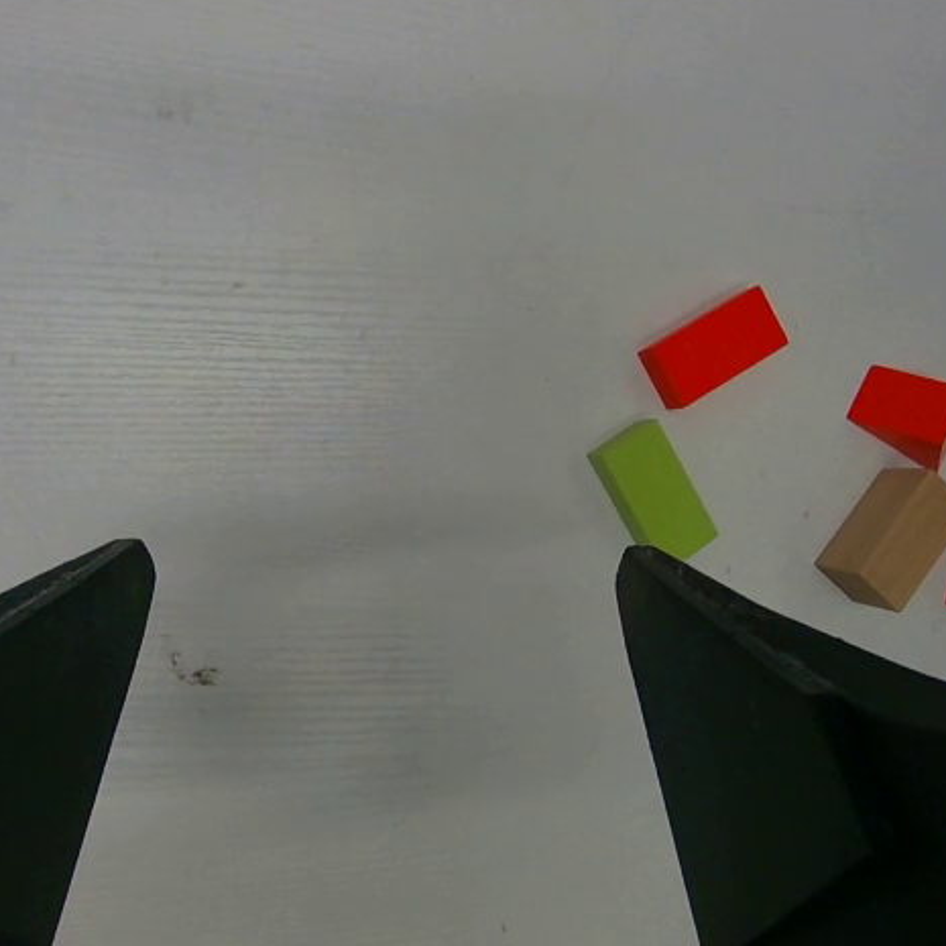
how long is the plain tan wooden block near 898,529
In mm, please. Number only.
56
Report the depth value at the lime green block near 639,468. In mm, please. Number only.
281
What distance separates the plain tan wooden block near 898,529 from the camera in mm? Number only.
291
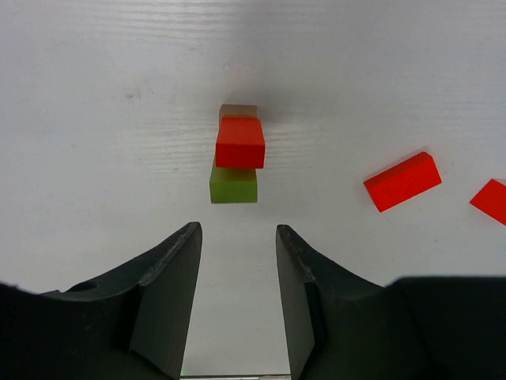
how long is the red block near 415,176
In mm, please. Number only.
49
Report the depth value at the lime green block near 231,185. In mm, please. Number only.
160
What distance separates the red block near 415,176 from the camera in mm? Number only.
225
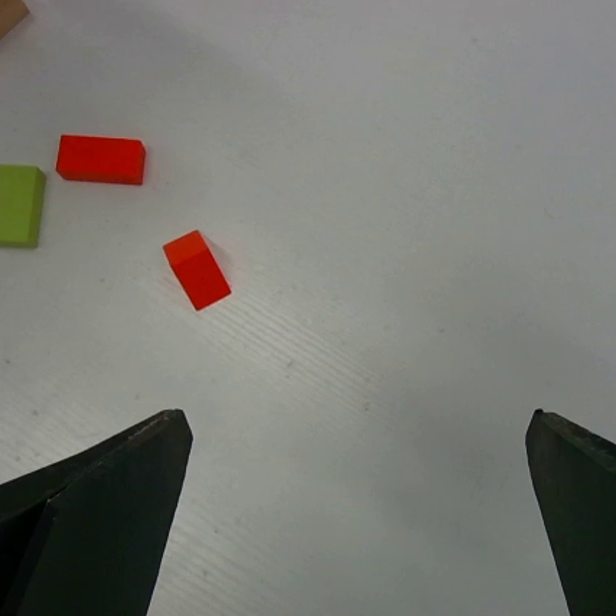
Report the depth value at the lime green block near 18,194. In mm, please. Number only.
344
What distance separates the red block near 91,159 from the camera in mm? Number only.
350
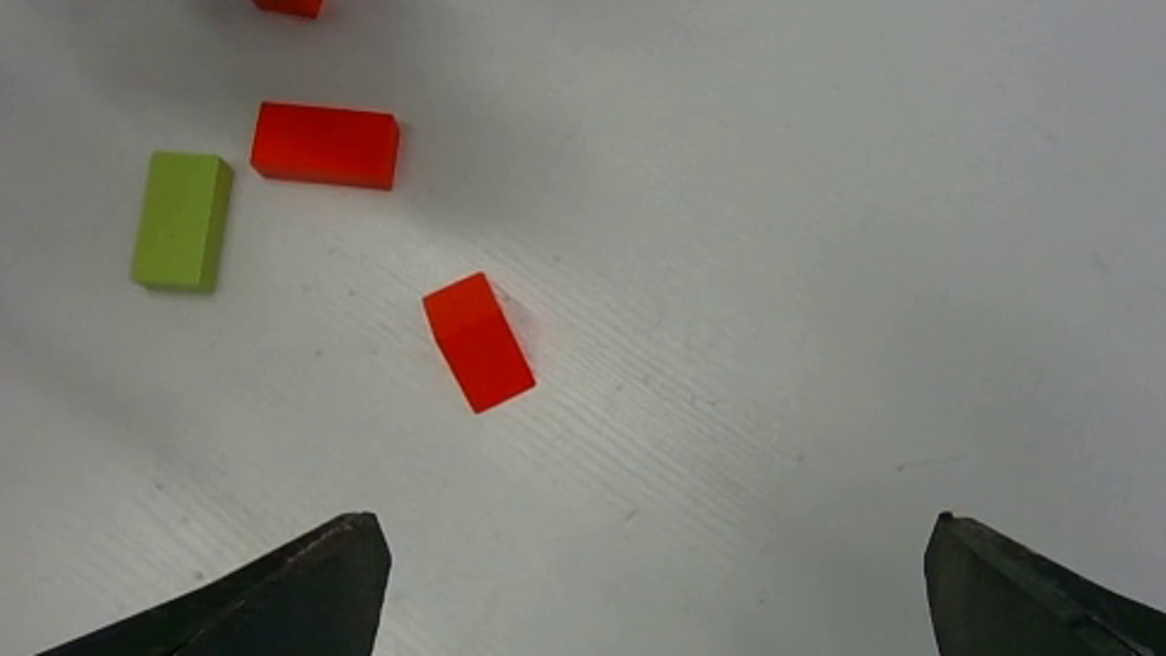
Report the depth value at the lime green block near 182,226. In mm, please. Number only.
341
